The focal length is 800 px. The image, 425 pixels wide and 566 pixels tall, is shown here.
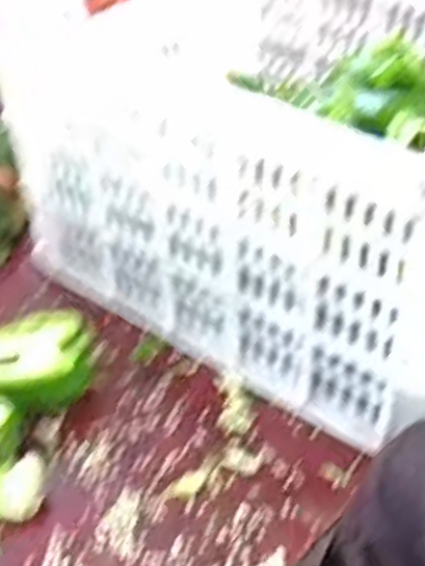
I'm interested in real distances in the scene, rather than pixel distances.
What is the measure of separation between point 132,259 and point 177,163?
0.464ft

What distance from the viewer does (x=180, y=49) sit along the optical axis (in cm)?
91.9

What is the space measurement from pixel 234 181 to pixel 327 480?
10.22 inches

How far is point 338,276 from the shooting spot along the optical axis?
614 mm

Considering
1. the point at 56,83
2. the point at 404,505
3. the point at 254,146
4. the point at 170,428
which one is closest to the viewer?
the point at 404,505

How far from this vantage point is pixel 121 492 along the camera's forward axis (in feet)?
2.152

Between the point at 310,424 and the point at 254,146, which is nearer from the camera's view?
the point at 254,146

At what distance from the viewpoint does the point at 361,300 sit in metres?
0.605

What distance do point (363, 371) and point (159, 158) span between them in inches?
9.33

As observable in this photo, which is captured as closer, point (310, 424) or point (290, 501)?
point (290, 501)

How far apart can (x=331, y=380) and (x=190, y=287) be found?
15.9cm

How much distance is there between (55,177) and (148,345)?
180 mm

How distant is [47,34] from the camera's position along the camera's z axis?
0.794 metres

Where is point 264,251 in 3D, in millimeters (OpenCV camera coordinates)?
(42, -24, 650)

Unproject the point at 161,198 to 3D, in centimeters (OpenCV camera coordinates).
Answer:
(-4.2, -7.0, 69.6)

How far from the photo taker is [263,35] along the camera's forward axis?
37.17 inches

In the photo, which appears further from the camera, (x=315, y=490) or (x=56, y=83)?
(x=56, y=83)

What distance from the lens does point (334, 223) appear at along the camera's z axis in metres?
0.592

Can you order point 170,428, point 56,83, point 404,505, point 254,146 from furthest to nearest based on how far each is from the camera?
1. point 56,83
2. point 170,428
3. point 254,146
4. point 404,505

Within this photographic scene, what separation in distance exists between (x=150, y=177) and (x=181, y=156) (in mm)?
42

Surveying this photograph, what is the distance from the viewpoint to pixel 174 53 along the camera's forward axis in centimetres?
91.5

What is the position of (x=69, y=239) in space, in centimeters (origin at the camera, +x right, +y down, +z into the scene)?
(-14.2, -4.1, 82.4)

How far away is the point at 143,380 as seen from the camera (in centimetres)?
75.4
